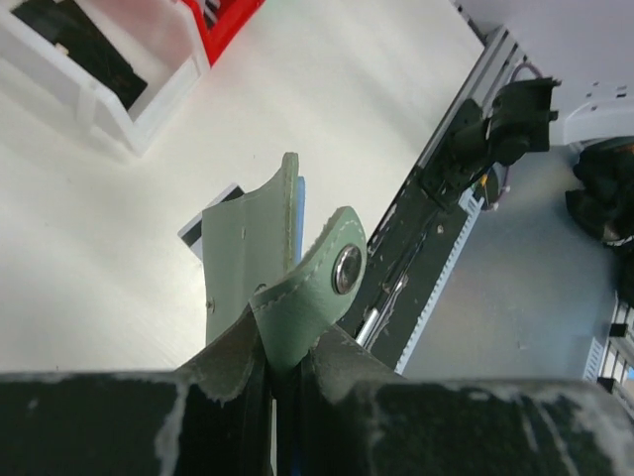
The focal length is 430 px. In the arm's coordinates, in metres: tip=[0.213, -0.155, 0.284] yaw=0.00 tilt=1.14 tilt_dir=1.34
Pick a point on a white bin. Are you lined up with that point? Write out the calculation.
White bin: pixel (149, 27)
Spot straight below the gripper: (150, 315)
Error right in the picture ≈ -0.024 m
Error up in the picture ≈ 0.268 m
Picture right, in the arm's axes = (cos(yaw), sin(yaw)) = (cos(0.00), sin(0.00)) = (1.000, 0.000)
Picture up, in the arm's axes = (-sin(yaw), cos(yaw)) = (0.000, 1.000)
Move = error right * picture right + error up * picture up = -0.024 * (1.000, 0.000) + 0.268 * (0.000, 1.000) = (-0.024, 0.268) m
Goal = tip + move = (0.213, -0.155) + (-0.024, 0.268) = (0.189, 0.113) m
Length of the move = sqrt((-0.024)^2 + 0.268^2) = 0.269 m
Lined up (within 0.02 m)? 0.269 >= 0.02, so no
